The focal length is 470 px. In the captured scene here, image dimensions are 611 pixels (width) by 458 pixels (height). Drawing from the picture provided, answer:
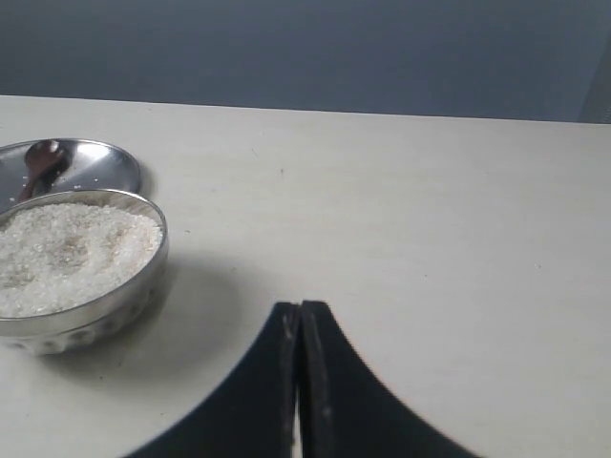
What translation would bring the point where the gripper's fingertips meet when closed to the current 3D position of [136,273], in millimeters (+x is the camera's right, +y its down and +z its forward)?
(-109, 10, 188)

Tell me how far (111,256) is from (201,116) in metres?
0.355

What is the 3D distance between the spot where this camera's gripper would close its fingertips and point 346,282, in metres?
0.267

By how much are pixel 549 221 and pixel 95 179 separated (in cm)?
46.3

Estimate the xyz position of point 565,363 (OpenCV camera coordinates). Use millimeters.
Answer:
(178, 105, 323)

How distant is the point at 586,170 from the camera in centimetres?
53.9

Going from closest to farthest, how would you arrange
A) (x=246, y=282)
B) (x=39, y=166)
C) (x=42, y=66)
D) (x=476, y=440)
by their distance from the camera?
1. (x=476, y=440)
2. (x=246, y=282)
3. (x=39, y=166)
4. (x=42, y=66)

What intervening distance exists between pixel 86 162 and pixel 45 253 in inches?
8.85

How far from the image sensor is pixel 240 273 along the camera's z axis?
392 millimetres

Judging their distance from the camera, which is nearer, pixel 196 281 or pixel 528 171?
pixel 196 281

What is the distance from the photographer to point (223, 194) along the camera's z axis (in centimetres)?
49.2

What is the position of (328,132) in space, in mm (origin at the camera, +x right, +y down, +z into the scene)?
(33, -102, 620)

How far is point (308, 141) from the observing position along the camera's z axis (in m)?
0.596

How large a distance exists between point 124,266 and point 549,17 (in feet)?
2.480

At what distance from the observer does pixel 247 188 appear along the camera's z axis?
50.3cm

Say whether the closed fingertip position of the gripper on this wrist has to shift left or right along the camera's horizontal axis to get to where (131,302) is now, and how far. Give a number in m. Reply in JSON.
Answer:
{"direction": "left", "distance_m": 0.109}

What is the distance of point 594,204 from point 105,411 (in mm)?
476

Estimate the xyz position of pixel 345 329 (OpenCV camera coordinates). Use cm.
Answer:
(3.0, 8.8, 34.4)

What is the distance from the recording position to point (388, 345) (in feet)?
1.091

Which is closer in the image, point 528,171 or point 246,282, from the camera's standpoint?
point 246,282

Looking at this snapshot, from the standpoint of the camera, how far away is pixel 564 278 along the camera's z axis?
39.2 centimetres

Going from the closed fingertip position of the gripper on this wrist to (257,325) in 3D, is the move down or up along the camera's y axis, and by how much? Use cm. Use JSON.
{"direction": "down", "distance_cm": 5.4}

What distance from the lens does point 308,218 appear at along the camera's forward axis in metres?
0.458

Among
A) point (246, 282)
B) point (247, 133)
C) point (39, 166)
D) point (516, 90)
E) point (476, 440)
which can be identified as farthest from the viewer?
point (516, 90)

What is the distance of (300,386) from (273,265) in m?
0.304

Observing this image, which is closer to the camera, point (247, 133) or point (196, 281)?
point (196, 281)

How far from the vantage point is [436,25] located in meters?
0.778
